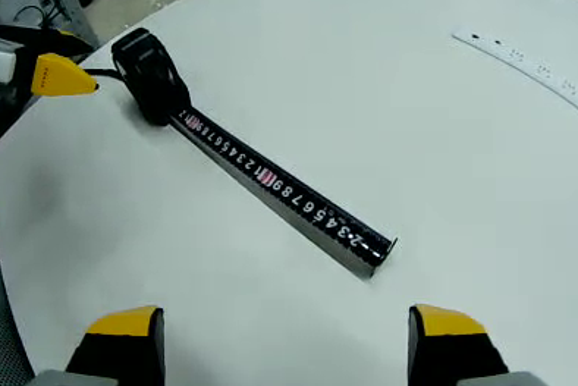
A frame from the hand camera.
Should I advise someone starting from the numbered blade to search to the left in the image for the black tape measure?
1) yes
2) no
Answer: 1
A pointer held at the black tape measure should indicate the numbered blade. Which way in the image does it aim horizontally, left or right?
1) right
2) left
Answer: 1
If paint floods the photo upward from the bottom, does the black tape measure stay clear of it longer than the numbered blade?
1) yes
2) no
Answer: 1
